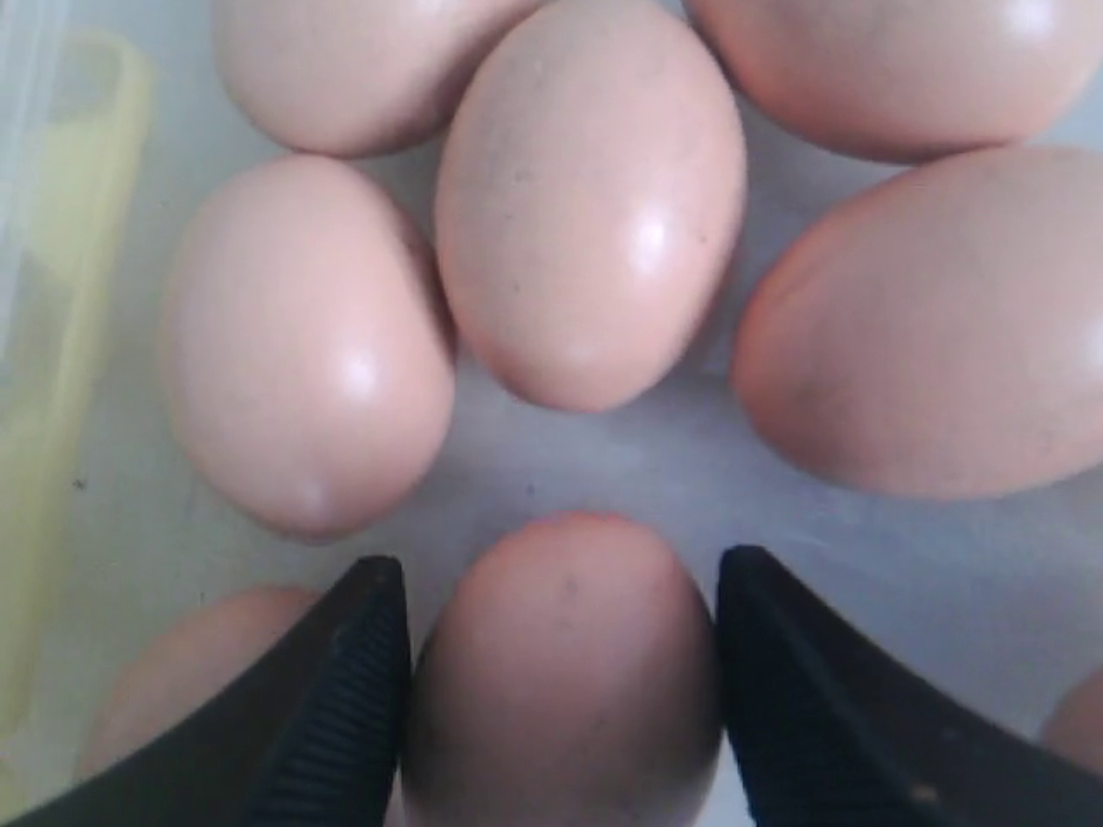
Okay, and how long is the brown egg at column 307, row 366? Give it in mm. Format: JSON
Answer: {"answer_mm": 54}
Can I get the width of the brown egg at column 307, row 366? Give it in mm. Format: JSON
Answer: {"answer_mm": 38}
